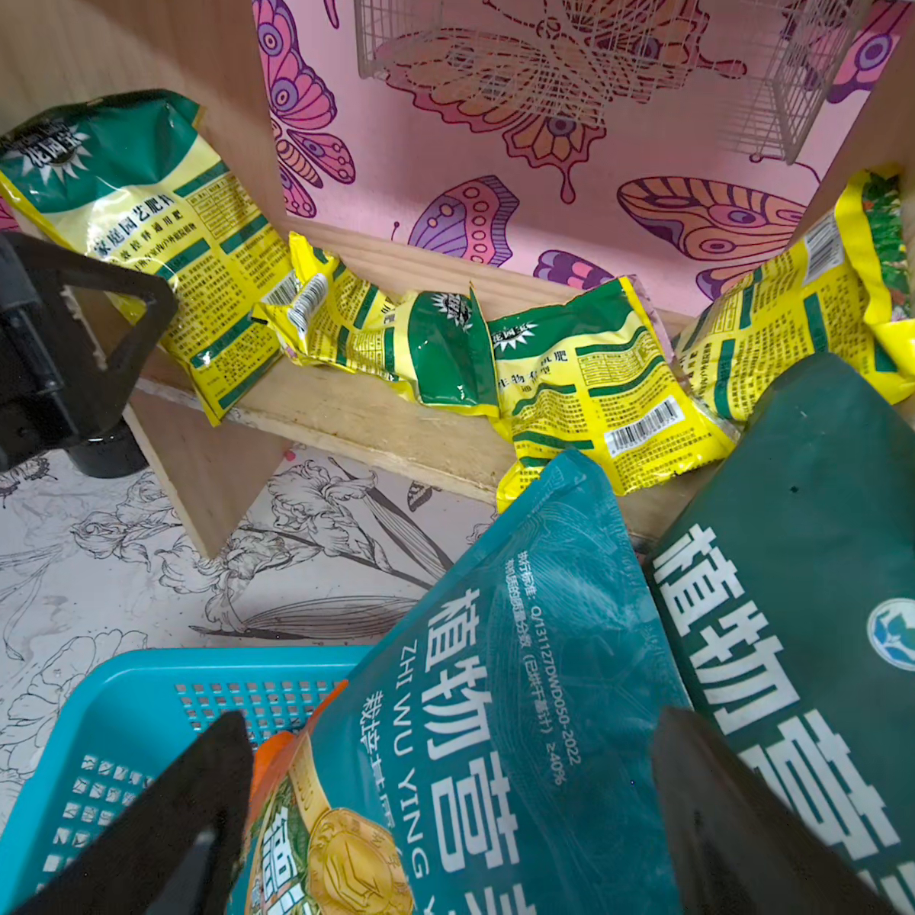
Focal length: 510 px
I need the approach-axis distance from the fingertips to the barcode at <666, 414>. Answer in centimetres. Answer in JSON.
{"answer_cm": 16.6}
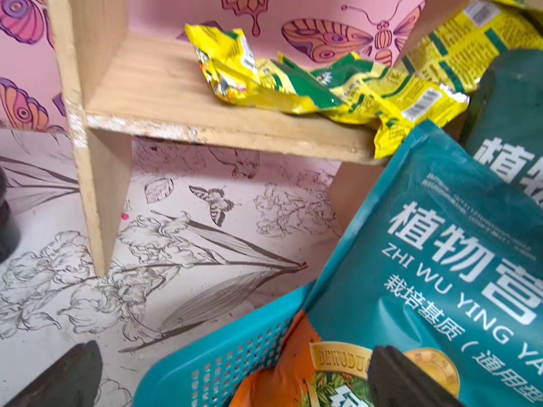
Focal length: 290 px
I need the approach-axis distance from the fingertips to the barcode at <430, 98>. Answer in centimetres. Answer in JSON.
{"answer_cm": 21.8}
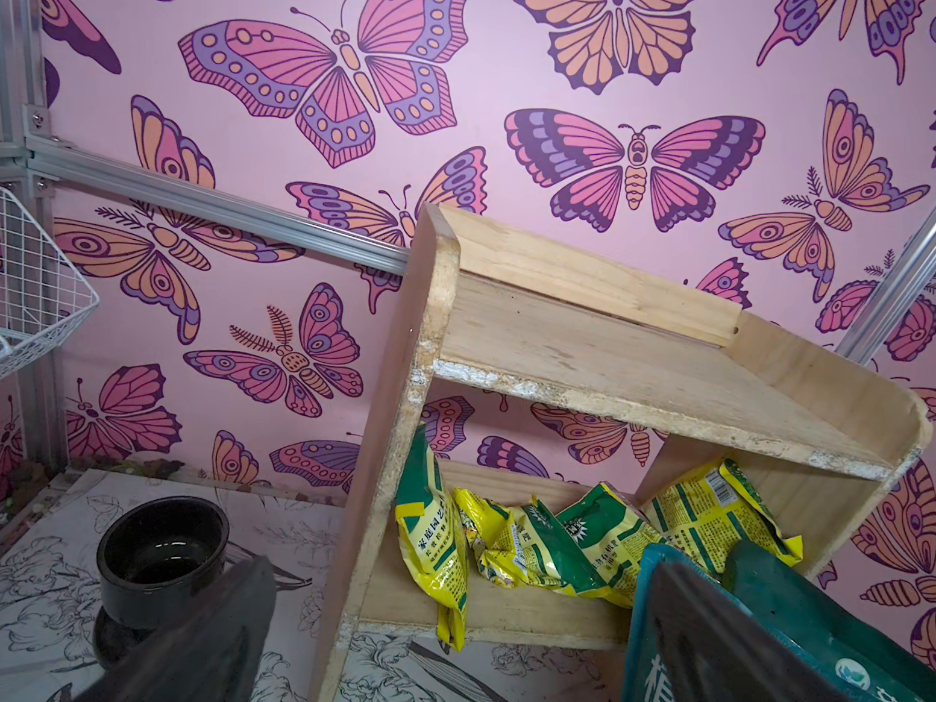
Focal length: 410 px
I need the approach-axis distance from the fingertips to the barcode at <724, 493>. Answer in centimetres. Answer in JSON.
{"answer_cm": 24.9}
